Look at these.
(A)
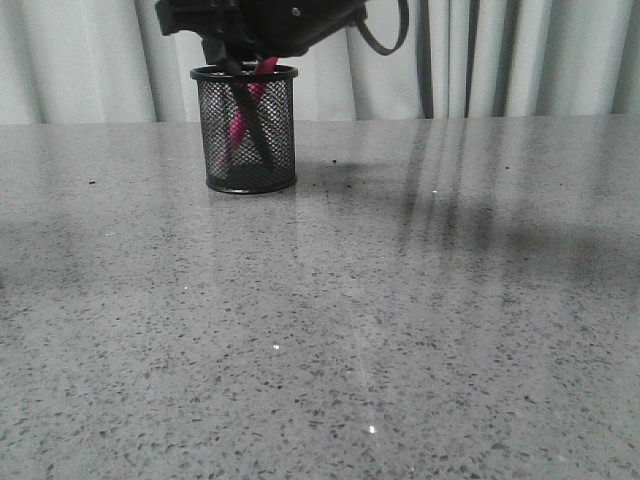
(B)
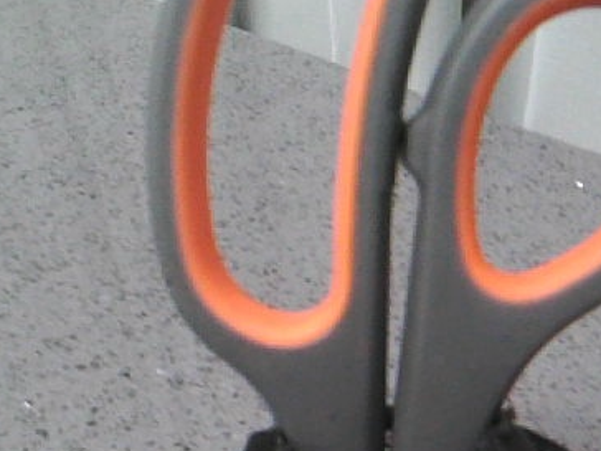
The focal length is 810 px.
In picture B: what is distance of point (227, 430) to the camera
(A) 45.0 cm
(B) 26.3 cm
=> (B)
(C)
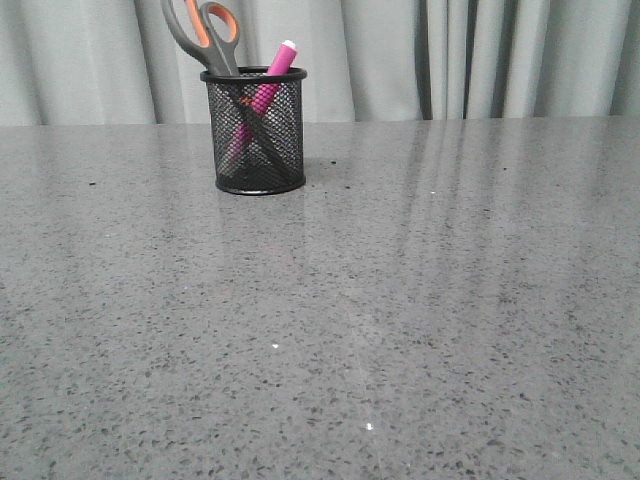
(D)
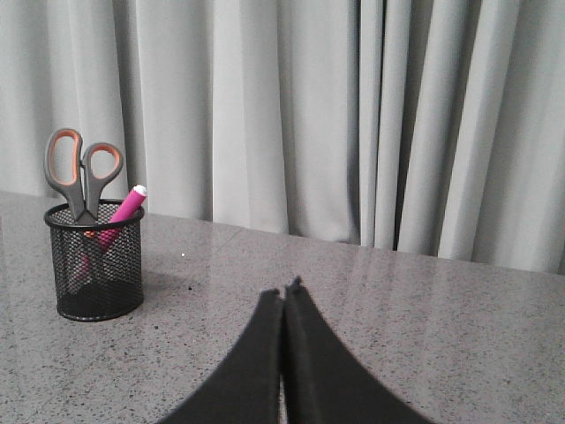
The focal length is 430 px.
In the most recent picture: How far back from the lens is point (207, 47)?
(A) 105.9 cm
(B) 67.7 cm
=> (B)
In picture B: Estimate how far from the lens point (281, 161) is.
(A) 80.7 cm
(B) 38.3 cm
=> (B)
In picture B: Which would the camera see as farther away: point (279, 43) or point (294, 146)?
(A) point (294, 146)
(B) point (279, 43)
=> (B)
